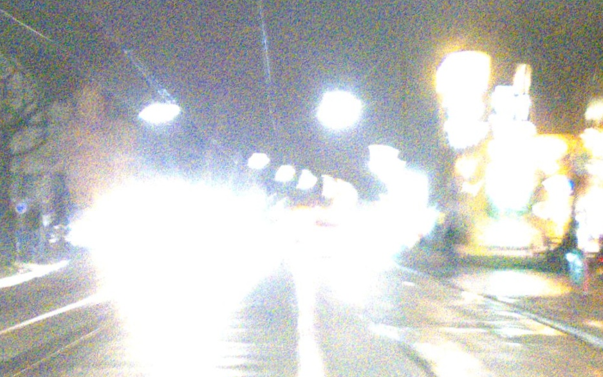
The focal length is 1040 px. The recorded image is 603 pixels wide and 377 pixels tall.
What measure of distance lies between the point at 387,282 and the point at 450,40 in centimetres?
2710

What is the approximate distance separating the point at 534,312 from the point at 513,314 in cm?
39

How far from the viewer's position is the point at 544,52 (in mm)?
34261

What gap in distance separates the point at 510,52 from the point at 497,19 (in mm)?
4762

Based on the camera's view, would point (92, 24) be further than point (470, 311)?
Yes

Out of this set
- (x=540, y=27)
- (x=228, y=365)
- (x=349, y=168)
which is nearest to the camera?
(x=228, y=365)

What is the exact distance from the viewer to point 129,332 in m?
15.2

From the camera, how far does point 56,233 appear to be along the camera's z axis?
6734 centimetres

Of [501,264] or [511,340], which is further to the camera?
[501,264]

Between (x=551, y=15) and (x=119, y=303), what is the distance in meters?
22.9

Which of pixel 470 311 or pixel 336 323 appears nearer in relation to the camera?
pixel 336 323

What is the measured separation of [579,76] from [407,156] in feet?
87.3

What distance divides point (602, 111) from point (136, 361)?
25046mm

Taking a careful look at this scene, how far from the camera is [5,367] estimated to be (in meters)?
11.8

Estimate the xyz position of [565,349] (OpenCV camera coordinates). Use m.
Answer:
(3.51, 2.04, 13.68)

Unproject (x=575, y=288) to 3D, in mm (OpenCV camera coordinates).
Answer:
(6001, 2085, 22631)

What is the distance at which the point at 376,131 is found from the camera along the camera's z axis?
6113 centimetres

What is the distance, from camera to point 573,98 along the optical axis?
35.5 m

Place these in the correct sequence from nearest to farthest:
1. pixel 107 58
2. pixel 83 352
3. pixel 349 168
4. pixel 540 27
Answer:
pixel 83 352, pixel 540 27, pixel 107 58, pixel 349 168

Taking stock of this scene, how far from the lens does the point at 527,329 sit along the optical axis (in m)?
16.2

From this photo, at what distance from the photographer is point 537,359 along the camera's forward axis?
489 inches

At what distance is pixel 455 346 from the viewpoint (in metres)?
13.3

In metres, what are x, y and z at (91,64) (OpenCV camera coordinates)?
(-7.78, -4.36, 38.87)
